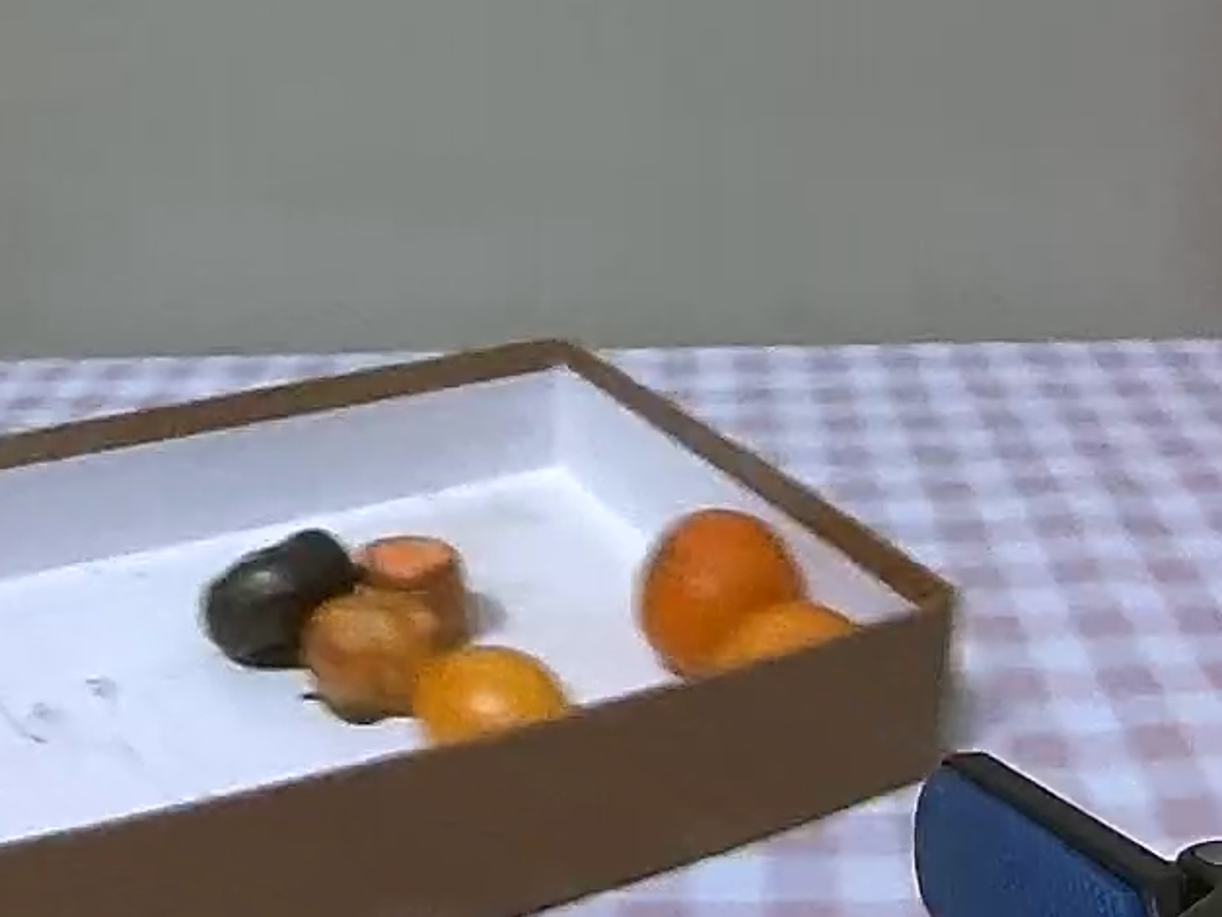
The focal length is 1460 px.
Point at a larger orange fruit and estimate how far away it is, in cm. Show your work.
Location: (718, 565)
Edges: (644, 634), (773, 531)
Span in the image = √((773 - 644)² + (634 - 531)²) = 165 px
Real span ≈ 4.0 cm
Distance = focal length · real span / span in the image = 1460 · 4.0 / 165 = 35.4 cm
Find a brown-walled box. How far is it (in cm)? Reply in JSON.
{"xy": [178, 830], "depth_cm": 24.4}
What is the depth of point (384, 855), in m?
0.262
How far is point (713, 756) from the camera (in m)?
0.282
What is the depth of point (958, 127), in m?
0.589
